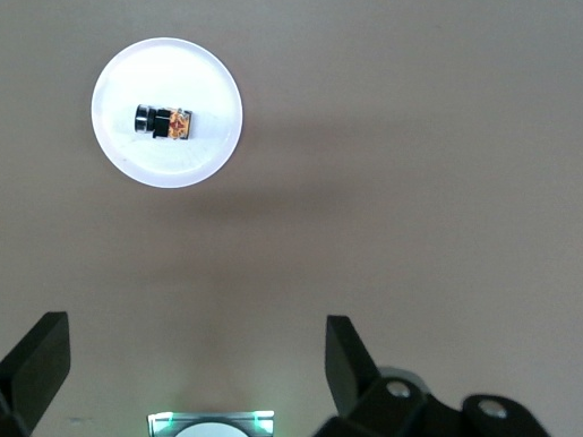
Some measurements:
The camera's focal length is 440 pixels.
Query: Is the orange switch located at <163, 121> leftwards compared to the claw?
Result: Yes.
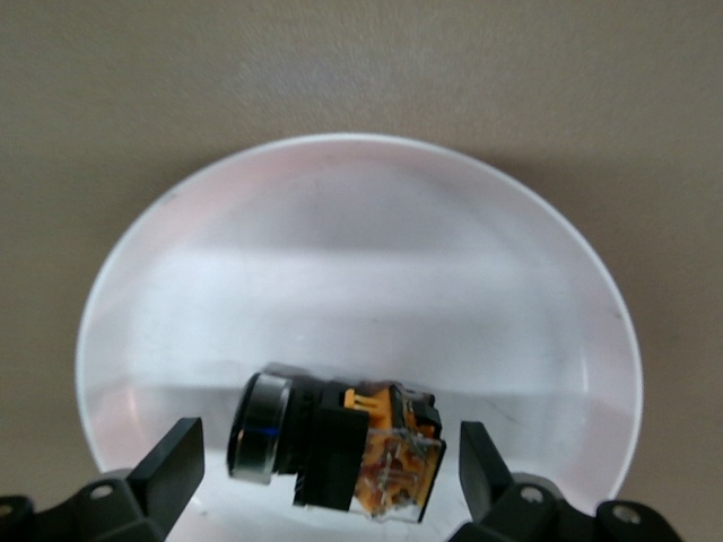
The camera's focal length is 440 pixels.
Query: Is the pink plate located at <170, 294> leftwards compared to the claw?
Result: Yes.
